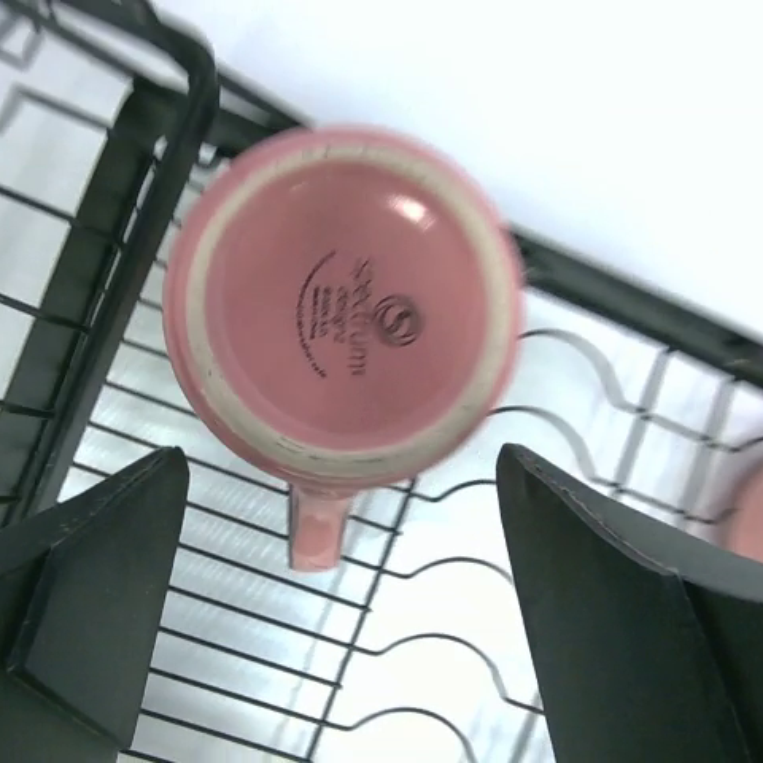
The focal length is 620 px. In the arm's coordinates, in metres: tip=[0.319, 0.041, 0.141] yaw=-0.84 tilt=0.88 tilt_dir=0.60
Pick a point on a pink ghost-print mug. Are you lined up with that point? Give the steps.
Pink ghost-print mug: pixel (344, 278)
Going straight down, the gripper lands at: (339, 462)
Error right in the image ≈ 0.000 m
Error up in the image ≈ 0.043 m
Image right, in the arm's axes = (cos(yaw), sin(yaw)) = (cos(-0.84), sin(-0.84)) = (0.667, -0.745)
Image up, in the arm's axes = (-sin(yaw), cos(yaw)) = (0.745, 0.667)
Move = error right × image right + error up × image up = 0.000 × (0.667, -0.745) + 0.043 × (0.745, 0.667) = (0.032, 0.029) m
New position = tip + move = (0.319, 0.041) + (0.032, 0.029) = (0.351, 0.070) m
Distance to move = √(0.032² + 0.029²) = 0.043 m
Lined up (within 0.02 m)? 0.043 ≥ 0.02, so no
